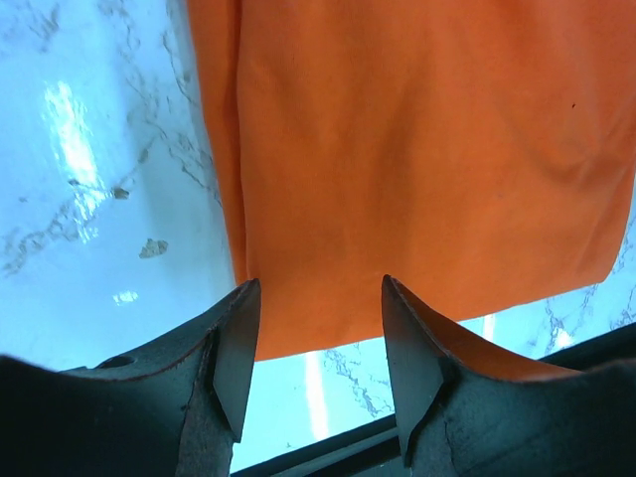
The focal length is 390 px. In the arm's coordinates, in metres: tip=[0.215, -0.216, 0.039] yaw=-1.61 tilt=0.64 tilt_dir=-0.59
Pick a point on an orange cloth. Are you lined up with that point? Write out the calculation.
Orange cloth: at (438, 144)
Spot straight below the gripper: (307, 274)
Offset right in the image ≈ 0.053 m
Offset up in the image ≈ 0.051 m
Image right, in the arm's axes = (cos(yaw), sin(yaw)) = (cos(-1.61), sin(-1.61)) = (-0.039, -0.999)
Image up, in the arm's axes = (-sin(yaw), cos(yaw)) = (0.999, -0.039)
Move = offset right · image right + offset up · image up = 0.053 · (-0.039, -0.999) + 0.051 · (0.999, -0.039) = (0.049, -0.055) m
New position = tip + move = (0.215, -0.216) + (0.049, -0.055) = (0.264, -0.271) m
Length of the move = √(0.049² + (-0.055)²) = 0.074 m
Lined up (within 0.02 m)? 0.074 ≥ 0.02, so no
